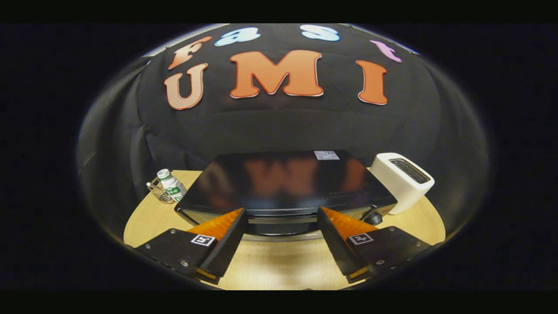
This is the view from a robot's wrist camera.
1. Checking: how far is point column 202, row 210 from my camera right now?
6.8 inches.
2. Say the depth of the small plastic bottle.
11.5 inches.
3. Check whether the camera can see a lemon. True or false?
False.
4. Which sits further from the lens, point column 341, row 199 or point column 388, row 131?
Point column 388, row 131.
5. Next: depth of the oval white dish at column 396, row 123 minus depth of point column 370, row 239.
No oval white dish visible.
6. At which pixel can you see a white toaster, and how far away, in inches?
column 403, row 179, 10.1 inches
